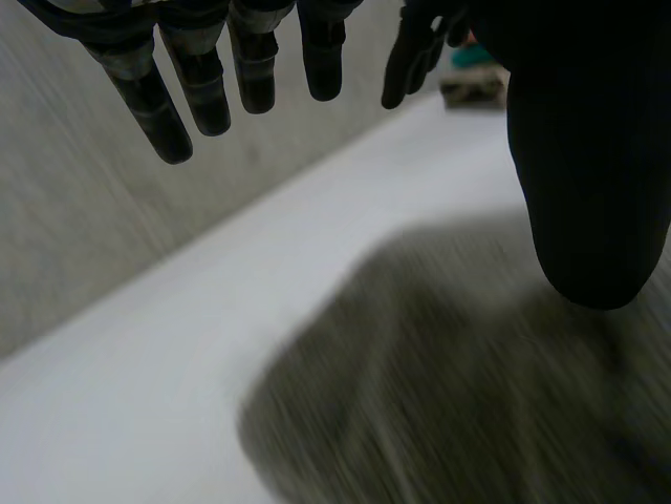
Range to pixel x=431, y=159?
1: 961 millimetres
2: 505 millimetres
2
Depth to pixel x=228, y=416, please.
1: 144 millimetres
2: 80 millimetres
3: 45 millimetres
4: 257 millimetres
4
What's the depth to pixel x=83, y=284?
1: 610 millimetres
2: 202 millimetres
3: 351 millimetres
4: 1060 millimetres
1
Range to pixel x=416, y=166?
1: 505 millimetres
2: 846 millimetres
3: 2375 millimetres
4: 1418 millimetres
1
